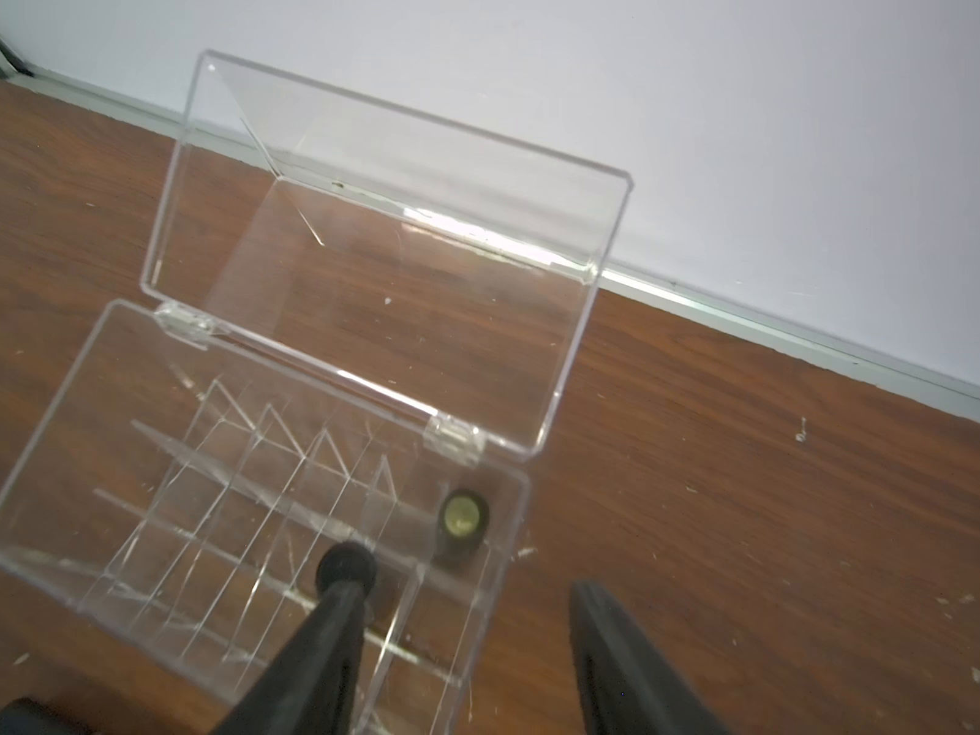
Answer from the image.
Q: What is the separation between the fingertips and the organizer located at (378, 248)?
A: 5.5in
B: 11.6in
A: B
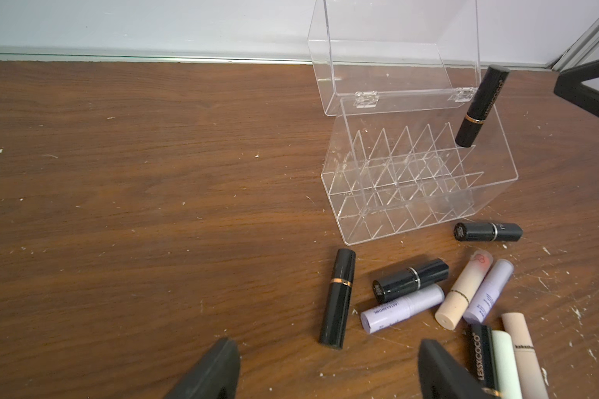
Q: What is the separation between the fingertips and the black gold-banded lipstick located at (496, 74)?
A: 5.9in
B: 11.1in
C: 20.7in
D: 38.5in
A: B
